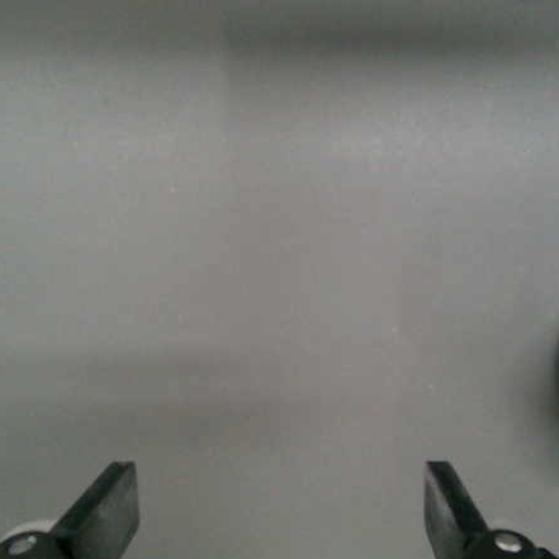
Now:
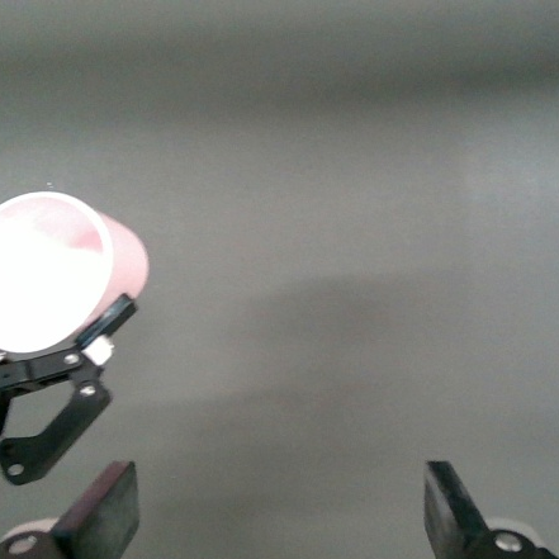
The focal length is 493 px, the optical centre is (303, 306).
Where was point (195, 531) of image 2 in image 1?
out of view
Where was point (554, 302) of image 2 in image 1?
[304, 257]
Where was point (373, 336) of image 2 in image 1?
[139, 274]
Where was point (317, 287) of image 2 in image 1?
[90, 224]
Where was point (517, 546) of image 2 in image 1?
on the gripper
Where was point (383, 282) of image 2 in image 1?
[150, 224]
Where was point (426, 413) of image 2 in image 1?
[185, 347]
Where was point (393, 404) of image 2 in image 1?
[156, 337]
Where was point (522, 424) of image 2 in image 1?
[270, 364]
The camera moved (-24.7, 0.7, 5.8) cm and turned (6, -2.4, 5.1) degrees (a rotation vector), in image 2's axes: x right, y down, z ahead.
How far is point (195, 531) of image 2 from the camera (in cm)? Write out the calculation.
Same point in image 1: out of view, so can't triangulate
Depth by eye ≈ 56.2 cm
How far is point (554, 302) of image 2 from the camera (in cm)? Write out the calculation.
Same point in image 1: (304, 257)
Lens distortion: small
Without the rotation = (304, 257) rotated by (-6, 2.4, -5.1) degrees = (323, 308)
Disparity in x = 323 - 554 = -231 px
Pixels from centre = 323 - 303 = 20 px
Depth = (focal length · move right - pixels from centre · move ahead) / disparity = (493 · (-24.7) - 20 · 5.8) / (-231) = (-12177.1 - 116) / (-231) = -12293.1 / (-231) = 53.2 cm
